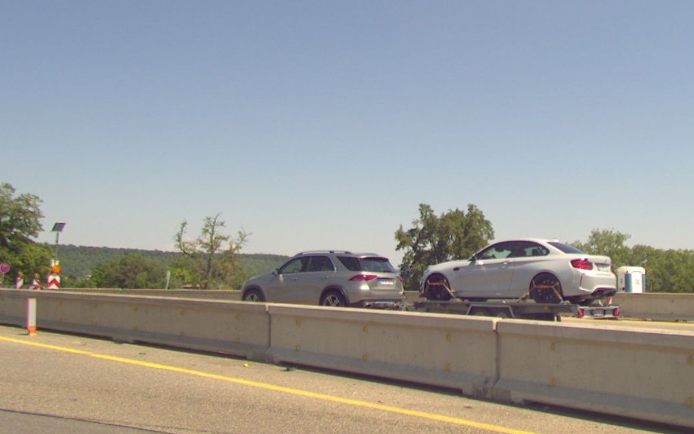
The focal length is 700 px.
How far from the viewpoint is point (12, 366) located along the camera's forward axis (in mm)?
9909

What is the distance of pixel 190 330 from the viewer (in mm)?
11381

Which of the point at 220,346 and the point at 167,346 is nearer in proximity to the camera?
the point at 220,346

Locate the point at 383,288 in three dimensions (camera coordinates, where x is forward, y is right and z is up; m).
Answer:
(16.42, 0.86, -1.63)

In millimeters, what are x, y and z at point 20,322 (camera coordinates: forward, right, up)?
(15785, -6832, -2190)

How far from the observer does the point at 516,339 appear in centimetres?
676

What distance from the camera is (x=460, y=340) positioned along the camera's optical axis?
728cm

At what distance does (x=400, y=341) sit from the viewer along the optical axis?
795 cm

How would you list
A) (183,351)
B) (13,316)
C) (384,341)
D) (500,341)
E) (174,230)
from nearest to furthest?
(500,341) < (384,341) < (183,351) < (13,316) < (174,230)

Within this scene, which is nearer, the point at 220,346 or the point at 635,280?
the point at 220,346

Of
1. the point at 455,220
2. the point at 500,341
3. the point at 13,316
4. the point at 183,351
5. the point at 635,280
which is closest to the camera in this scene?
the point at 500,341

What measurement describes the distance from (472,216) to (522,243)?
5870 centimetres

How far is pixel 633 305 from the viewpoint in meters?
12.9

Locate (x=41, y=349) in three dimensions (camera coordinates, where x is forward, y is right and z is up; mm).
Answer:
(11906, -4844, -2079)

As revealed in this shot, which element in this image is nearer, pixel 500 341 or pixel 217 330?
pixel 500 341

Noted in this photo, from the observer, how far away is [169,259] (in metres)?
76.1

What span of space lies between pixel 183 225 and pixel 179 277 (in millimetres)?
5611

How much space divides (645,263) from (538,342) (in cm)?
778

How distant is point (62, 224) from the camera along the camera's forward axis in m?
33.8

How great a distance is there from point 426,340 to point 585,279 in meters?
6.42

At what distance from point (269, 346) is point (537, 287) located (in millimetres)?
6139

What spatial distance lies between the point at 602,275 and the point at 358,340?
6.19m

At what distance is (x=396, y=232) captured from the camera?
7250 centimetres
